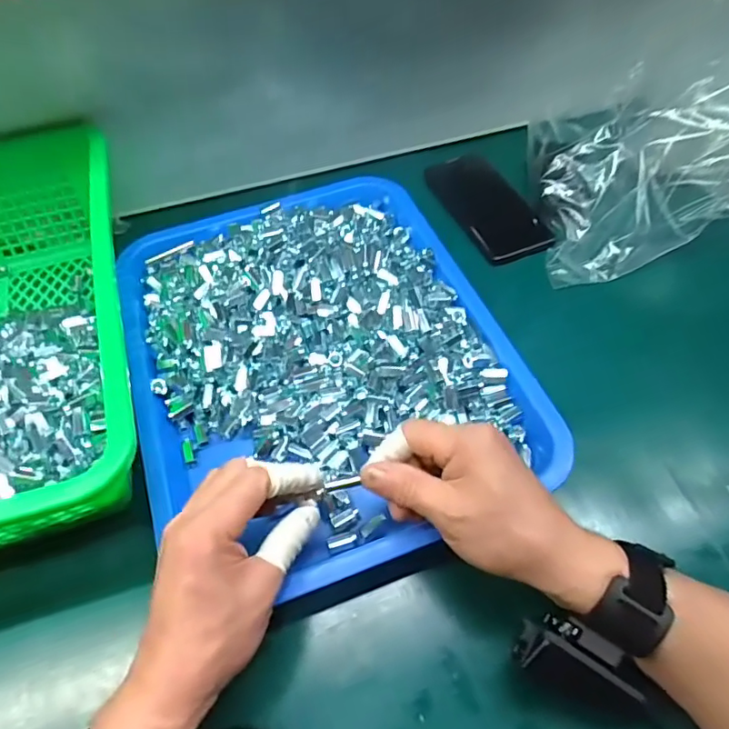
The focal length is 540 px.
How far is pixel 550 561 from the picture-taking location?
0.292 meters

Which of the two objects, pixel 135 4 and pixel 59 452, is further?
pixel 135 4

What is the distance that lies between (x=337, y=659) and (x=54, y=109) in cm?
56.8

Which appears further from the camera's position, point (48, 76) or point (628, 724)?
point (48, 76)

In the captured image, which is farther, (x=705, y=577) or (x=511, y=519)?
(x=705, y=577)

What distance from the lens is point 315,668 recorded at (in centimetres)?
34.9

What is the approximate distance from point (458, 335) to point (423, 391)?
5.4 centimetres

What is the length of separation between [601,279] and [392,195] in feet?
0.742

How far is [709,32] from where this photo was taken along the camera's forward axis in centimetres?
55.1

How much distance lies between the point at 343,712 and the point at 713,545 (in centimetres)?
27.7

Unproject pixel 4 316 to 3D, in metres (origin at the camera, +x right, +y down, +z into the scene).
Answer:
(-0.348, -0.046, 0.521)

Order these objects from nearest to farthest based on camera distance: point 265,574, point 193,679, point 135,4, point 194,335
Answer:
point 193,679, point 265,574, point 194,335, point 135,4

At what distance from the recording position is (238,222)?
546mm

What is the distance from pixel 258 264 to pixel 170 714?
359 mm

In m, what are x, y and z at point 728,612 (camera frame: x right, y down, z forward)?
(0.195, 0.132, 0.288)

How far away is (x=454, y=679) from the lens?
1.113 feet

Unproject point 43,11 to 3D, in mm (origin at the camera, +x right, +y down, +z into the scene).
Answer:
(-290, -319, 491)

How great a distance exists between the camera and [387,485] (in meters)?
0.329

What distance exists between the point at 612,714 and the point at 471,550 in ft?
0.441

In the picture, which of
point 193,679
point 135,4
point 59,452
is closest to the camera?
point 193,679

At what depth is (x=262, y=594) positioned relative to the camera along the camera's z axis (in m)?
0.304

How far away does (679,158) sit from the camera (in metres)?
0.525

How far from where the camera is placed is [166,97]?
1.848 ft
